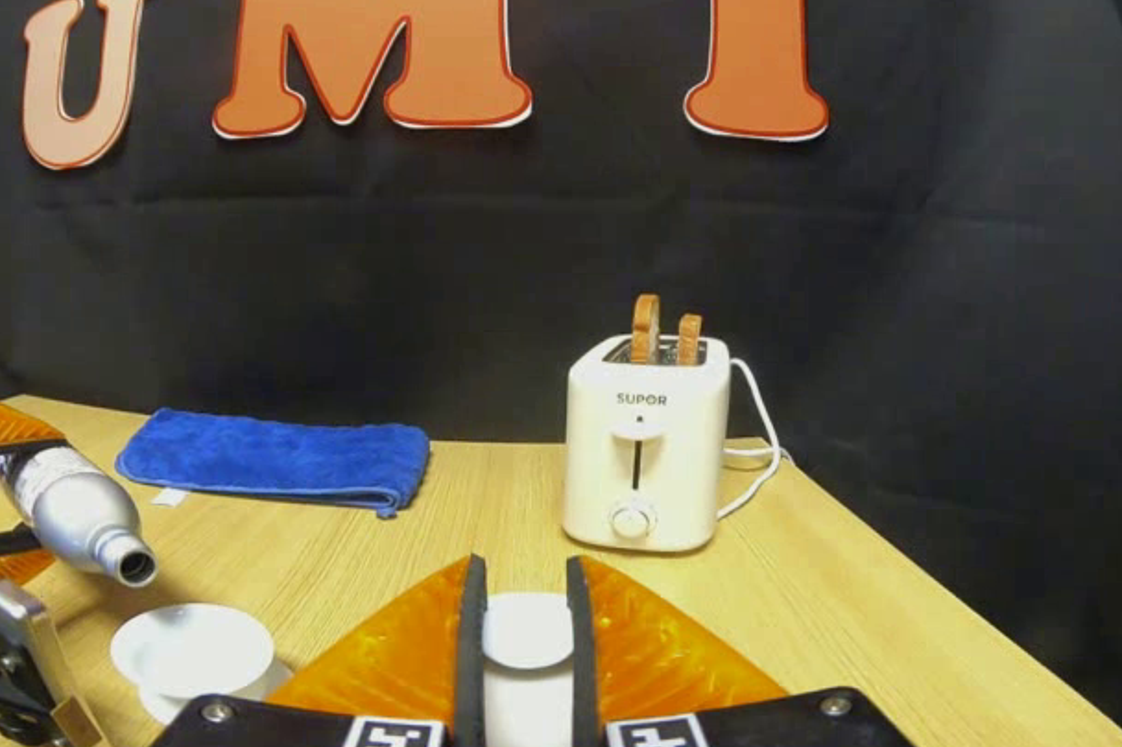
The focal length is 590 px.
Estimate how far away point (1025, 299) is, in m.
0.451
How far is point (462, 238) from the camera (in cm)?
62.4
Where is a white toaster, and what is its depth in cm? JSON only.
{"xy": [648, 410], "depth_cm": 40.3}
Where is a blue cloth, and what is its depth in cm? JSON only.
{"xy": [229, 456], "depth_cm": 57.6}
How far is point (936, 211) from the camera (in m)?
0.535
